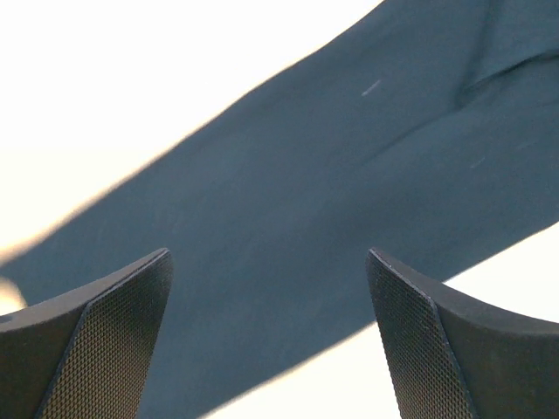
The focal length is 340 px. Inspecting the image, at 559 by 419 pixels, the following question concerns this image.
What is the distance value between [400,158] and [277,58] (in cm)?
14.1

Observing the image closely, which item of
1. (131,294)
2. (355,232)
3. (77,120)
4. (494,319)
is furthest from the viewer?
(77,120)

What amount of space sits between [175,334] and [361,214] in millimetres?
189

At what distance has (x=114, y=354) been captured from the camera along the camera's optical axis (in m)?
0.098

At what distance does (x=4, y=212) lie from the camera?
0.318 m

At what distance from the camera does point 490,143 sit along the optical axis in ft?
0.914

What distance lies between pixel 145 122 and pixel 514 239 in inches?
13.04

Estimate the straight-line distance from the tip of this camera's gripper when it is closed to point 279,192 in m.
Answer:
0.147

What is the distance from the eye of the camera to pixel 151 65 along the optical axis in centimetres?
31.6

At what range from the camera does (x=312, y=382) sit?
281 millimetres

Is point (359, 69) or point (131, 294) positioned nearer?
point (131, 294)

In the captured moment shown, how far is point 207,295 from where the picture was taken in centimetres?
29.1

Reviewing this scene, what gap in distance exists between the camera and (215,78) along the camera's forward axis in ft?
1.014

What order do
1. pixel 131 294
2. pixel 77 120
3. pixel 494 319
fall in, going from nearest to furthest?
pixel 494 319 < pixel 131 294 < pixel 77 120

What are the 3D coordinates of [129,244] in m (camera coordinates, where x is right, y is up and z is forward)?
(-0.136, -0.027, 0.304)

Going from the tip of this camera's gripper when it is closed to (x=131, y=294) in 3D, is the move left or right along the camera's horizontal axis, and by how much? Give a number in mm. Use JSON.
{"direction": "left", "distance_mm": 42}

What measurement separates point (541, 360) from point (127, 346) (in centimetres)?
10.5

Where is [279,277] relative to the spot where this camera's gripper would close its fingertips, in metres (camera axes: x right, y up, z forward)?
(0.004, -0.036, 0.138)

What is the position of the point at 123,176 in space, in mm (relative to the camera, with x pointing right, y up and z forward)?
(-145, 34, 310)

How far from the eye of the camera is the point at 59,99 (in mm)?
321

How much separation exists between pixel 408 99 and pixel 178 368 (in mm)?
302

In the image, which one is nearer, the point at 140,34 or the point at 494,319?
the point at 494,319

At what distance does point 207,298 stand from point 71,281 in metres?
0.129

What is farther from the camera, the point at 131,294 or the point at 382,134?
the point at 382,134

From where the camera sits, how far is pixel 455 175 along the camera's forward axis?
0.918 ft

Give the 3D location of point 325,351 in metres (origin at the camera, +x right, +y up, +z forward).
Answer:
(0.036, -0.113, 0.281)

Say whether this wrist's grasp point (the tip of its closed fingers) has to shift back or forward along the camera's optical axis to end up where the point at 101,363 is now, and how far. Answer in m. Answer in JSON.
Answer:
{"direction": "back", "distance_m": 0.059}
